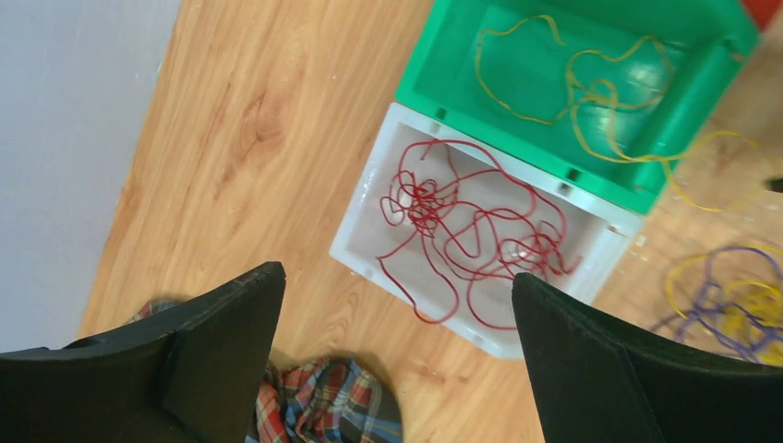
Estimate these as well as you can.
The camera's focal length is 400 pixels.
- Do we move right or left to line up with the white bin at pixel column 605, row 225? Reply in plain English.
- Right, I think.
- What lateral offset separates the plaid cloth at pixel column 324, row 401 from the gripper's fingertips, in centimeters? Reply in plain English.
- Just about 7.0 cm to the left.
- Is the white bin at pixel column 605, row 225 beyond where the jaws end up after a 15 cm advance along their pointing direction? Yes or no?
- no
- Lateral offset direction of the green plastic bin at pixel column 705, row 29 relative to the TCP: left or right? Reply in plain English.
- Right, that's it.
- Please estimate how far the green plastic bin at pixel column 705, row 29 lies ahead of the gripper tips along its pointing axis. Use centimeters. Reply in plain English.
- About 15.5 cm.
- Suppose you drive the end effector forward by 7 cm. Would you still come up short of the plaid cloth at pixel column 324, row 401? Yes or no?
- no
